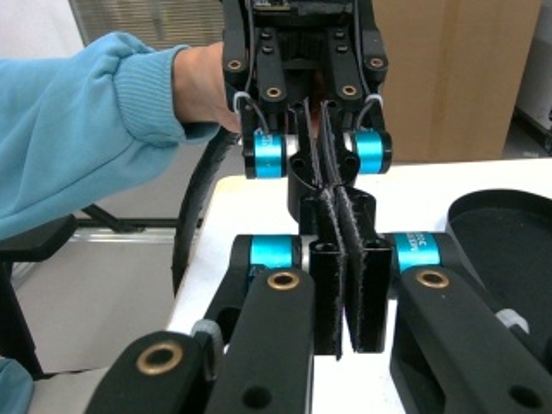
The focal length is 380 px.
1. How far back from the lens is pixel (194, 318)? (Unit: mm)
376
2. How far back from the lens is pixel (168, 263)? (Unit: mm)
1581
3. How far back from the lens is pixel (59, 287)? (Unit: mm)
1525
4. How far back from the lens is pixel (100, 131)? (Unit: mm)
285
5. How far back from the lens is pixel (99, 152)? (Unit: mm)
291
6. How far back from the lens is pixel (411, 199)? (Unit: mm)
515
